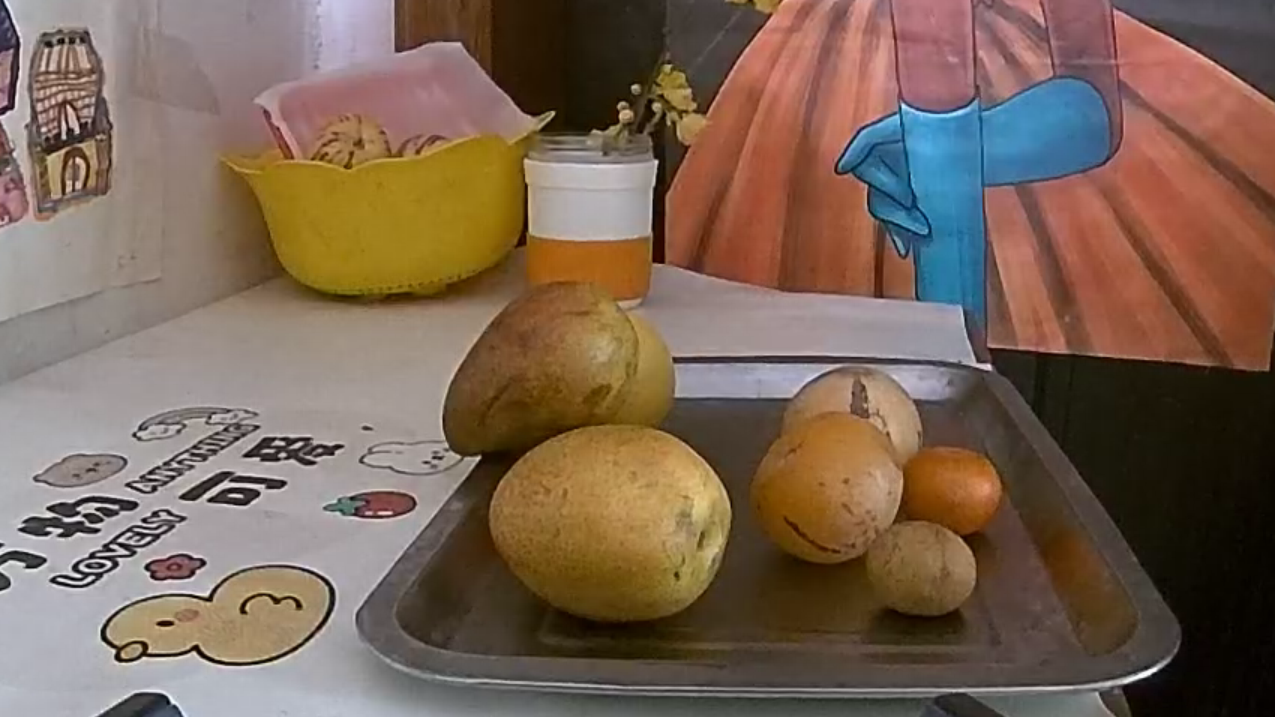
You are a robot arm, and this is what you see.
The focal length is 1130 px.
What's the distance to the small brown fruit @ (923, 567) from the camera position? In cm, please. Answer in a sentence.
The small brown fruit @ (923, 567) appears at a camera distance of 28.0 cm.
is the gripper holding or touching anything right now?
No, the gripper isn't holding or touching anything.
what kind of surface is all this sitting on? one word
Table
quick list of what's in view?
Assorted fruit, metal tray, yellow basket, jar, flowers, drawings
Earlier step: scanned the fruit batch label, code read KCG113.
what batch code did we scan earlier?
Batch code KCG113
